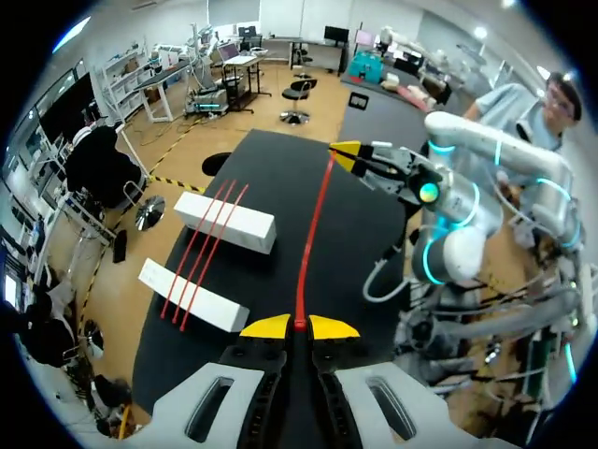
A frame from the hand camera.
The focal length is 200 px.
Q: Determine whether the spot at pixel column 334, row 65 is located at a distance greater than 1 m from the camera.
A: Yes
Q: Camera distance of the spot at pixel column 209, row 294, in m? No need to be exact.
A: 0.37 m
Q: Which is the closer of the two, the spot at pixel column 239, row 112 or the spot at pixel column 187, row 326?
A: The spot at pixel column 187, row 326
